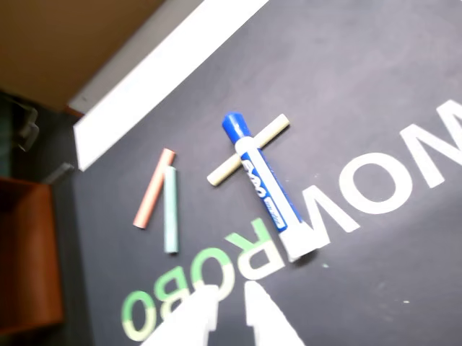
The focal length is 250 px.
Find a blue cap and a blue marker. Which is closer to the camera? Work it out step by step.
Blue cap: pixel (234, 125), depth ≈ 19.3 cm
Blue marker: pixel (299, 239), depth ≈ 15.9 cm
Compare the depths: 15.9 < 19.3
Closer: blue marker
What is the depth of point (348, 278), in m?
0.158
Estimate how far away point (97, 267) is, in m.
0.267
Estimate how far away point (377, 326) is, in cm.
14.5
